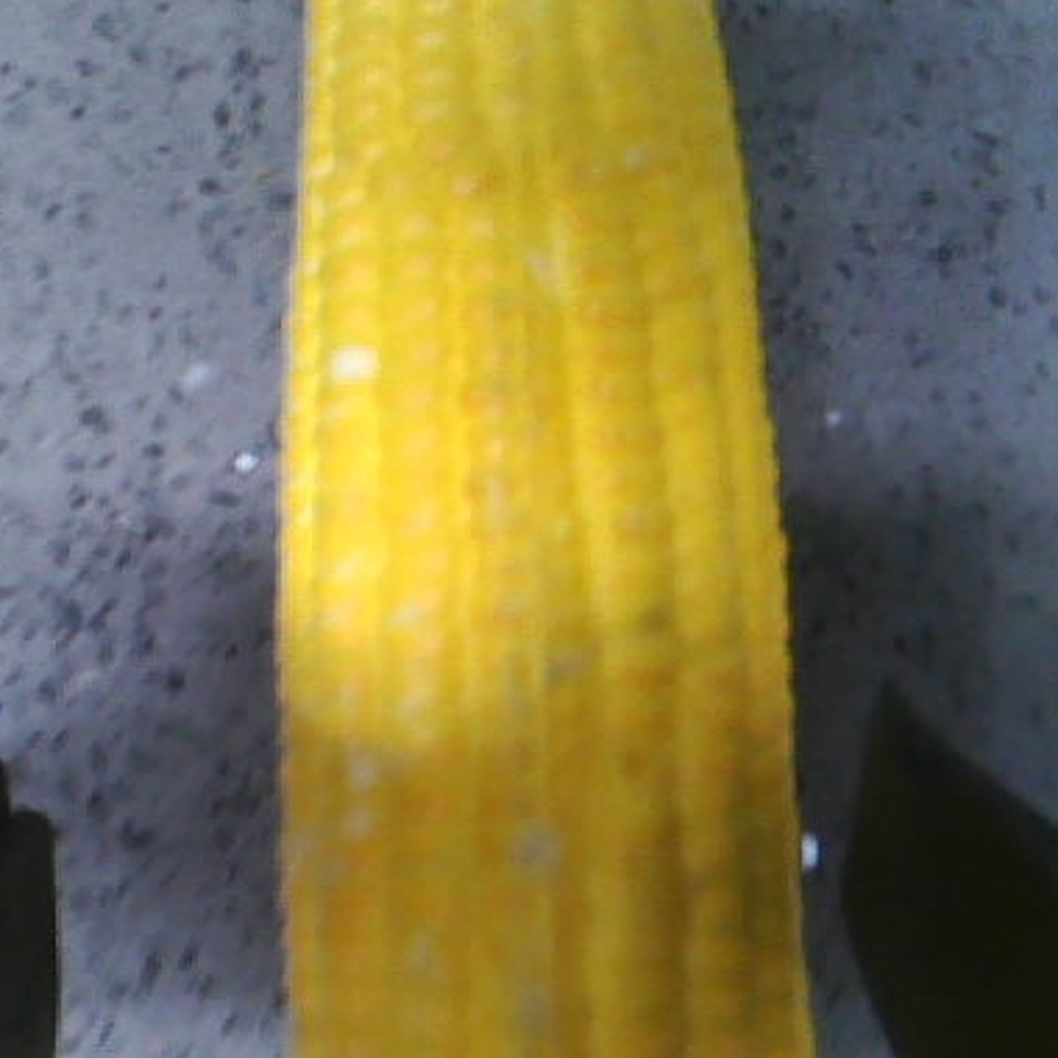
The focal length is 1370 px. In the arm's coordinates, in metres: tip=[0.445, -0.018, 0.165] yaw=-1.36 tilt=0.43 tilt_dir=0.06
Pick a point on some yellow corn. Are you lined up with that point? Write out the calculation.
Yellow corn: pixel (541, 814)
Going straight down, the gripper lands at: (452, 850)
Gap right in the image ~ 0.008 m
Gap up in the image ~ 0.002 m
Image right, in the arm's axes = (cos(yaw), sin(yaw)) = (cos(-1.36), sin(-1.36)) = (0.209, -0.978)
Image up, in the arm's axes = (-sin(yaw), cos(yaw)) = (0.978, 0.209)
Move = gap right * image right + gap up * image up = 0.008 * (0.209, -0.978) + 0.002 * (0.978, 0.209) = (0.004, -0.007) m
New position = tip + move = (0.445, -0.018) + (0.004, -0.007) = (0.449, -0.025) m
Length of the move = sqrt(0.004**2 + (-0.007)**2) = 0.008 m
Lined up (within 0.02 m)? 0.008 < 0.02, so yes
